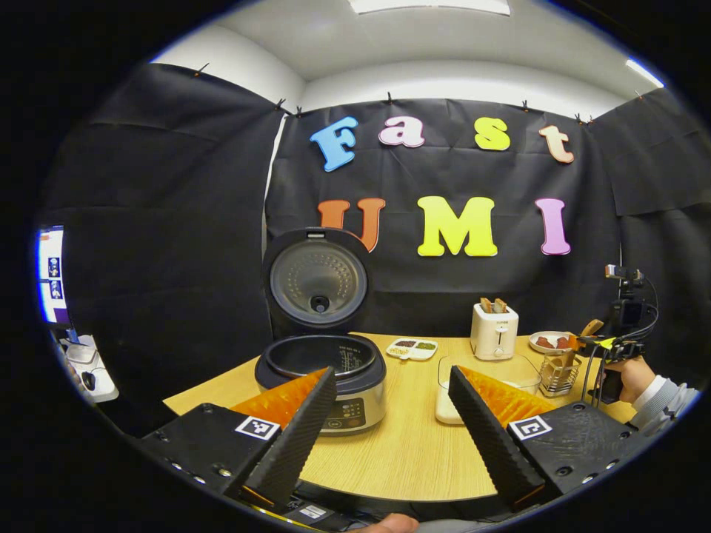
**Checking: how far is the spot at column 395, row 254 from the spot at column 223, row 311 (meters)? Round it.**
0.82

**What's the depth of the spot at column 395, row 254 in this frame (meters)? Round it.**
0.94

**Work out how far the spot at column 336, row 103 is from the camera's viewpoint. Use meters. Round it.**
1.13

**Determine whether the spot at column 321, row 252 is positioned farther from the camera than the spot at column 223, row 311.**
no

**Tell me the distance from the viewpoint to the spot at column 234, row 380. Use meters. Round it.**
0.47

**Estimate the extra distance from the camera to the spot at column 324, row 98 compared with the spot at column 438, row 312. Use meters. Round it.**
0.28

